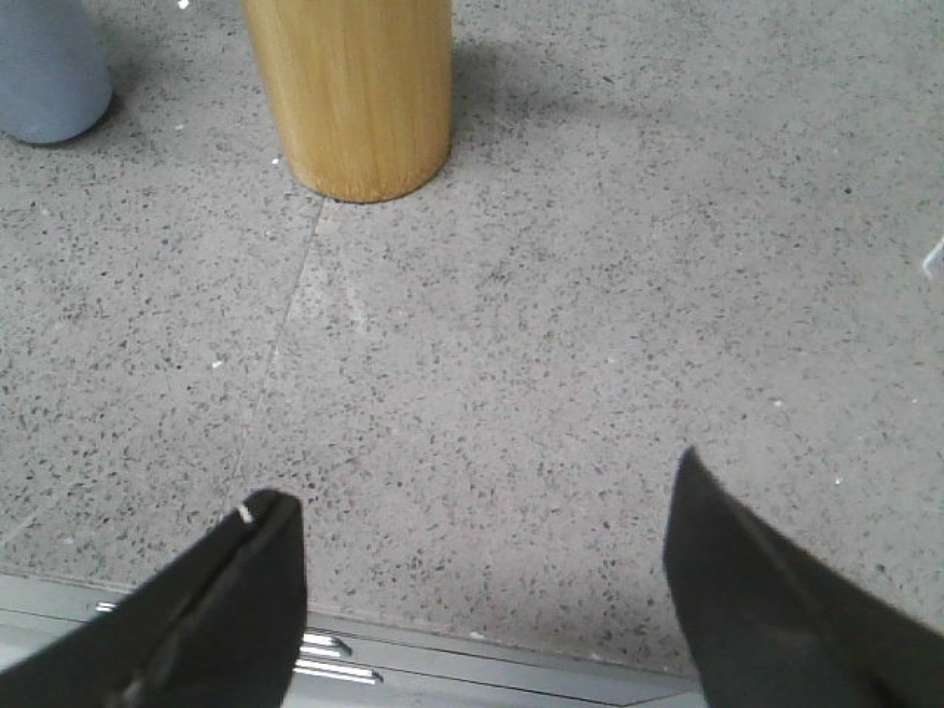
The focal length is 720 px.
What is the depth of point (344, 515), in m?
0.26
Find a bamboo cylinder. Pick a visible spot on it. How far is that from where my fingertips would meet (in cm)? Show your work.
Where the fingertips would meet: at (485, 536), depth ~ 11.7 cm
Bamboo cylinder: at (356, 70), depth ~ 27.0 cm
Ahead = object depth - fingertip depth = 27.0 - 11.7 = 15.3 cm
Right of the fingertips ~ -4.4 cm
Down from the fingertips ~ -13.1 cm
Total distance = sqrt(ahead**2 + right**2 + down**2) = sqrt(15.3**2 + (-4.4)**2 + (-13.1)**2) = 20.6 cm
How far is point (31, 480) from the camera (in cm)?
26.6
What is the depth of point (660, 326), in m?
0.30
